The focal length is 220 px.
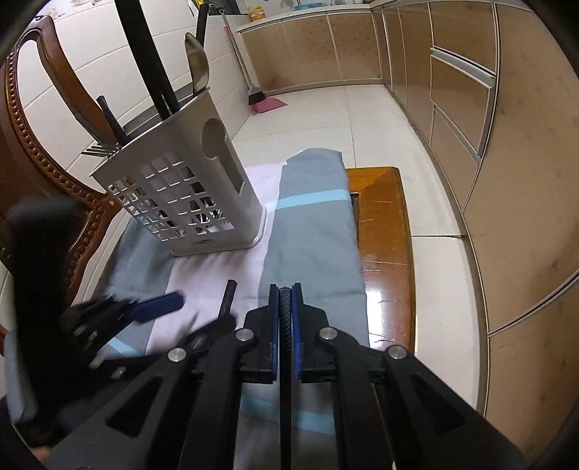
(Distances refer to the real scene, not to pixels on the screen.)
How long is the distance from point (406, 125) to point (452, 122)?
0.617 meters

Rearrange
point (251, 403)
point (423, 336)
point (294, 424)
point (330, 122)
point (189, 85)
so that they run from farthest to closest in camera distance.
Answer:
point (330, 122), point (423, 336), point (189, 85), point (251, 403), point (294, 424)

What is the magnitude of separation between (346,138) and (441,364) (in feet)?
3.637

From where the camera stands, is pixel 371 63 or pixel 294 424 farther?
pixel 371 63

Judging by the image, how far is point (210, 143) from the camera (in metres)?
0.163

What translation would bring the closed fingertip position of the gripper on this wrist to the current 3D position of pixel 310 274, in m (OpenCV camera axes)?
(0.019, -0.002, 0.062)

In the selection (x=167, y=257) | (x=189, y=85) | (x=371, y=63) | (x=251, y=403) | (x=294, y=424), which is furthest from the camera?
(x=371, y=63)

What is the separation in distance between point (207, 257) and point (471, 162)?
0.711 meters

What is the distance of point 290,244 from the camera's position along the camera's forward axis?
0.218 m

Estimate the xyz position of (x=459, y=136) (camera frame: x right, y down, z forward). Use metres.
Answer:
(0.545, -0.311, 0.492)

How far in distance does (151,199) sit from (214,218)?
0.069 metres

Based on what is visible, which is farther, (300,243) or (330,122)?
(330,122)

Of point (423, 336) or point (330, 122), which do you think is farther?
point (330, 122)

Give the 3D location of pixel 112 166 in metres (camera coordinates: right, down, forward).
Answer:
(-0.157, -0.061, 0.148)

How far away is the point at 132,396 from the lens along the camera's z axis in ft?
0.135

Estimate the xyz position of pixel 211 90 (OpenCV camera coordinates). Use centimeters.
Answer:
(-47.6, -90.6, 113.3)

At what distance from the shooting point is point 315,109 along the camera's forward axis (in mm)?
1433

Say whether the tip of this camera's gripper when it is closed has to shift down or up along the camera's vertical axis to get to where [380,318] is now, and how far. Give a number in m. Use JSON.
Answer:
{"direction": "down", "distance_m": 0.030}

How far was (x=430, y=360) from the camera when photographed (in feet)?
1.387

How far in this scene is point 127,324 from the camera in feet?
0.422

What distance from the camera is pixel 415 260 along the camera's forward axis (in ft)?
1.988

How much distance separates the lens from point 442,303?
499mm

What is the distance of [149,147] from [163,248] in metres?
0.189

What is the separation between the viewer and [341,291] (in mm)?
173

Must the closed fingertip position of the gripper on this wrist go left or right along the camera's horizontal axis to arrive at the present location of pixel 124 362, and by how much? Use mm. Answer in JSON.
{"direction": "left", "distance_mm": 80}

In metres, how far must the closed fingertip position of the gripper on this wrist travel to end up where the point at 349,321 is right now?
0.062

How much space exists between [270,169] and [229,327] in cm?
22.8
